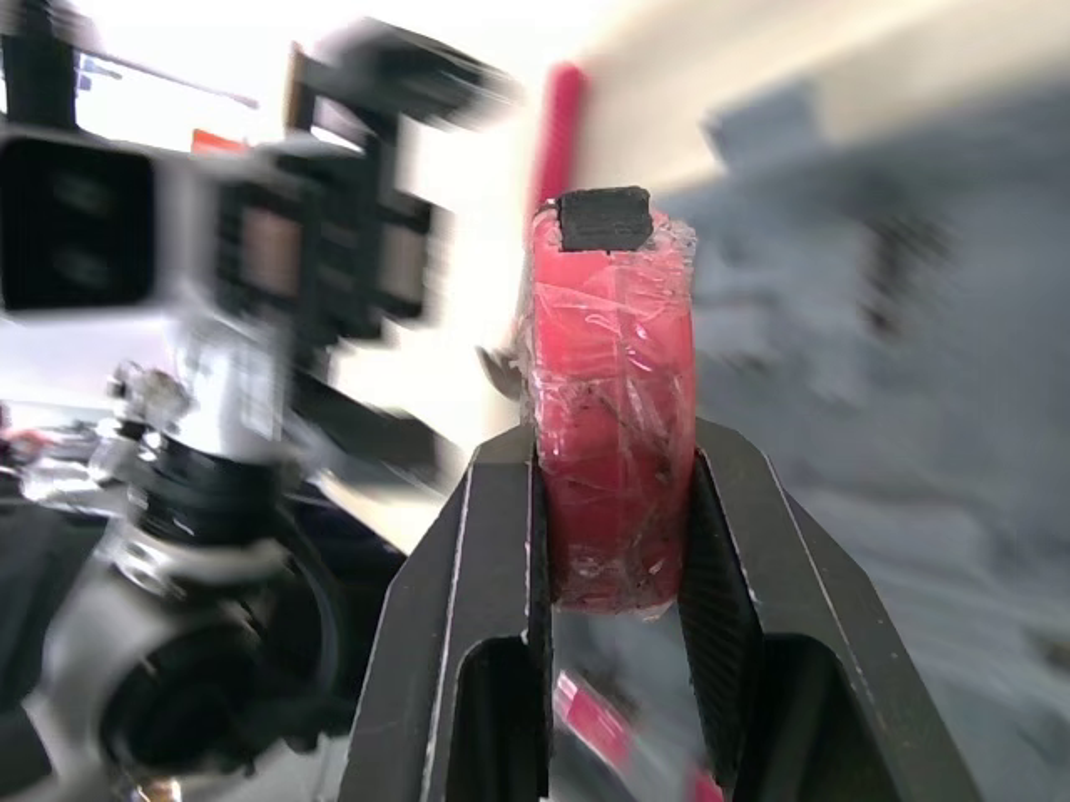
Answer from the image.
Side to side, the width of the tape roll at (606, 401) is about 19 mm.
Tip to tip, the tape roll at (606, 401) measures about 52 mm.
